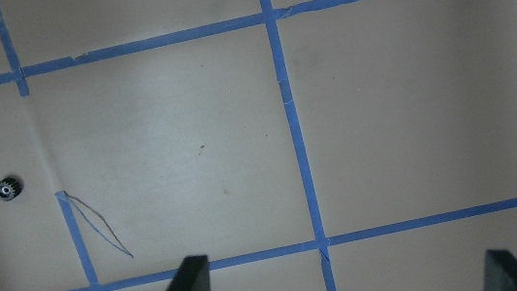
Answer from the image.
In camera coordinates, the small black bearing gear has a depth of 45.1 centimeters.
